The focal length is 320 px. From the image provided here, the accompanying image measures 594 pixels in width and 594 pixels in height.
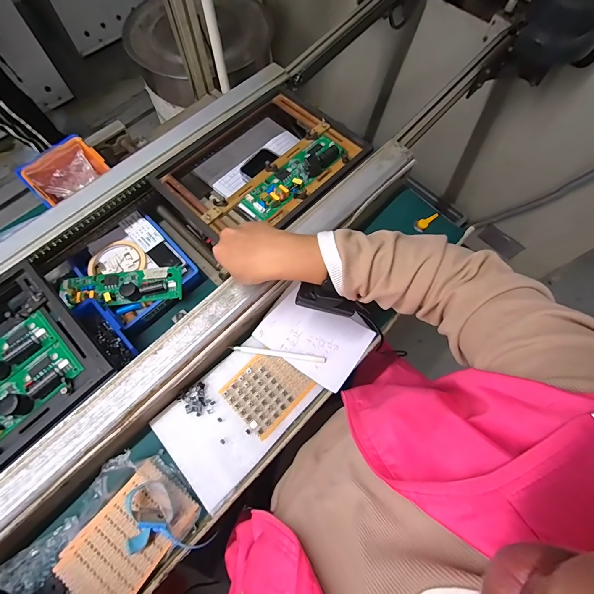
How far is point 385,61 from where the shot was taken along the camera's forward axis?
977 mm

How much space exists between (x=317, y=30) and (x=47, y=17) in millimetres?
1820

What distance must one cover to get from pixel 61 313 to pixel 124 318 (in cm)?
9.9

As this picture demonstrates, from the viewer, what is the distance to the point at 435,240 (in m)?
0.345

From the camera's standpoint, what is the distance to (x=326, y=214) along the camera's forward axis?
1.550ft

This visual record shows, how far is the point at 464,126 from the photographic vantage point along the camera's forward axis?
0.925 m

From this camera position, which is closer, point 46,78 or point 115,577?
point 115,577

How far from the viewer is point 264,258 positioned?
33.6 cm

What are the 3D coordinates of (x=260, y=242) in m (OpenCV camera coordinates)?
(-0.040, -0.059, 0.342)

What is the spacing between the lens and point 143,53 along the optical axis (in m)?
0.900

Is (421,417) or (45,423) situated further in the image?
(45,423)

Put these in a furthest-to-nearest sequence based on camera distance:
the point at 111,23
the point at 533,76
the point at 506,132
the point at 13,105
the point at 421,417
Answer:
1. the point at 111,23
2. the point at 13,105
3. the point at 506,132
4. the point at 533,76
5. the point at 421,417

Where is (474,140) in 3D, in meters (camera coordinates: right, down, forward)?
(0.518, -0.460, 0.947)

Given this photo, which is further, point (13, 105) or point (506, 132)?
point (13, 105)

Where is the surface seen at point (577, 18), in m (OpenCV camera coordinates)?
(0.487, -0.485, 0.564)

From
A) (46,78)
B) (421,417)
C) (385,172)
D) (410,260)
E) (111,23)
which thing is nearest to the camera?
(421,417)

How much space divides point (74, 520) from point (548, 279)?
1.726 metres

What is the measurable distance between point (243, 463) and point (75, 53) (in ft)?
8.671

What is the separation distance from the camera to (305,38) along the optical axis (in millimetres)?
1132

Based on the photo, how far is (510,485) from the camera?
18.2 cm

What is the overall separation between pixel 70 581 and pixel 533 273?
1425mm

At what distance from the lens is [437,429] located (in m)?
0.252

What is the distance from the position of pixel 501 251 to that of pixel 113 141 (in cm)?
124.3
